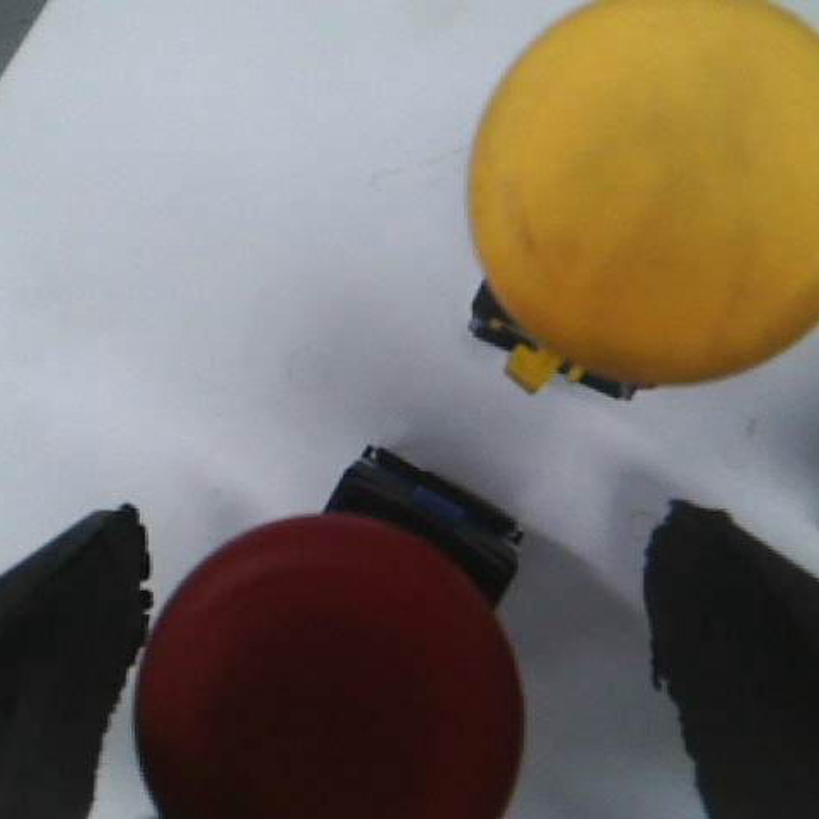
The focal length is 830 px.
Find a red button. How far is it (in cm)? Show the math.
Position in the image: (328, 669)
Opposite edges: (142, 666), (514, 666)
Apparent span = 514 - 142 = 372 px
Actual span ~ 3.7 cm
Depth = focal length * actual span / apparent span = 830 * 3.7 / 372 = 8.3 cm
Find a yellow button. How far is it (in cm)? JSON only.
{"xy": [674, 183], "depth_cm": 7.9}
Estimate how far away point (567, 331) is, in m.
0.08
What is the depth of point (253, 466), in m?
0.16
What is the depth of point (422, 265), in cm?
15.7
